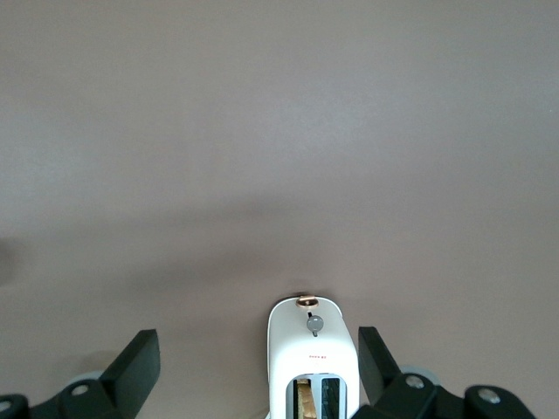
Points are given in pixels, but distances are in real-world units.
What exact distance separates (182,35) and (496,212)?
24.71 inches

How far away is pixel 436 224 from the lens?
0.61 m

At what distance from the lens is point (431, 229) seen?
61.2 centimetres

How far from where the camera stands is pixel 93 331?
63.2 cm

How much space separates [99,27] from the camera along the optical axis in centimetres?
54.7

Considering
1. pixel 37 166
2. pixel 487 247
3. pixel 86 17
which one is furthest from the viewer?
pixel 487 247

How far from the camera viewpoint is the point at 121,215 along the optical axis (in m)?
0.60

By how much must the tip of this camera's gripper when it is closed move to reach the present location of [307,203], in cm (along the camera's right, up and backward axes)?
(5.6, 7.2, -43.7)

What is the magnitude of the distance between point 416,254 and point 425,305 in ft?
0.34

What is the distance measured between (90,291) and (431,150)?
66.6 centimetres

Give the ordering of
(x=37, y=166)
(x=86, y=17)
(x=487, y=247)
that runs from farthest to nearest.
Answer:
(x=487, y=247)
(x=37, y=166)
(x=86, y=17)

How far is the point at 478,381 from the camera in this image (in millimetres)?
664

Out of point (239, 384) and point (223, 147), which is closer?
point (223, 147)

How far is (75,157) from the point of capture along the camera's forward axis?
1.901ft

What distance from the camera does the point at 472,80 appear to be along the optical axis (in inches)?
22.48

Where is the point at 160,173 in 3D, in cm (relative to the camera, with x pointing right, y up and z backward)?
(-21.1, 6.5, -58.7)

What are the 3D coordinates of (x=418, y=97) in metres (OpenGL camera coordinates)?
(0.234, 0.194, -0.574)

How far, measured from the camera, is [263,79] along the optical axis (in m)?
0.56

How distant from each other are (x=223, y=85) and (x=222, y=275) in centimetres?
33.4

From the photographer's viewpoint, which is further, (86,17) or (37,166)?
(37,166)

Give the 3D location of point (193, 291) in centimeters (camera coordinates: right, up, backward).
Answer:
(-16.3, -15.0, -62.3)

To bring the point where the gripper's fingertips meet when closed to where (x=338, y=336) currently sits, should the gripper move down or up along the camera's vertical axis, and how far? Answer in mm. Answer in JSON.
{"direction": "down", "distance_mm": 126}

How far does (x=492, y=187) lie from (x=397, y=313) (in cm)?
28.8

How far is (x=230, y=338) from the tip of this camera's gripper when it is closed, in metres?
0.52

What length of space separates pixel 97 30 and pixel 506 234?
794mm

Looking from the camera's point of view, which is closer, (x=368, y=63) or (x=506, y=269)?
(x=368, y=63)

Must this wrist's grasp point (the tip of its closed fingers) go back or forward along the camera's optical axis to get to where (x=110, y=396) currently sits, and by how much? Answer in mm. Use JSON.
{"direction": "back", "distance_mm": 48}
